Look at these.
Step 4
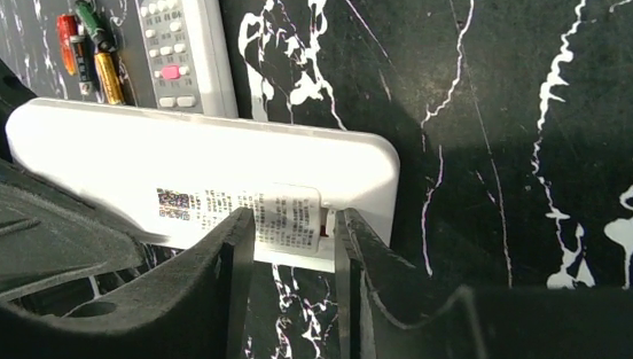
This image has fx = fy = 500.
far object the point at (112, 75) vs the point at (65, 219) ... The point at (112, 75)
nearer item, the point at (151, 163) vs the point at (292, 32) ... The point at (151, 163)
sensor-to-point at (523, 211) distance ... 13 cm
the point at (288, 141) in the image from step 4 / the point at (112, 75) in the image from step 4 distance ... 22 cm
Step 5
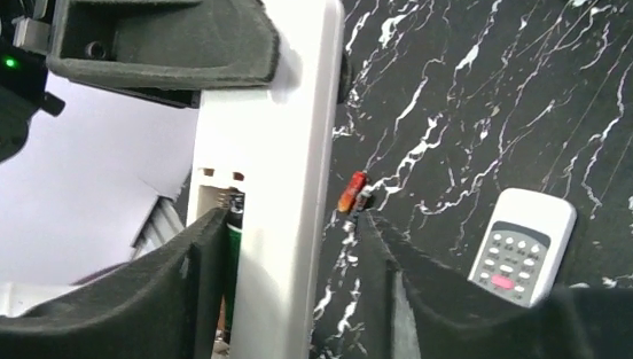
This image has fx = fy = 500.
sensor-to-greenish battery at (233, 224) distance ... 14 cm
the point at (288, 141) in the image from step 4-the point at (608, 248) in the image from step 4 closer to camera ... The point at (608, 248) in the image from step 4
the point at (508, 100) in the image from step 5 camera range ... 41 cm
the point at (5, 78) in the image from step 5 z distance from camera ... 24 cm
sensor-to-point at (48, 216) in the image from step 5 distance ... 72 cm
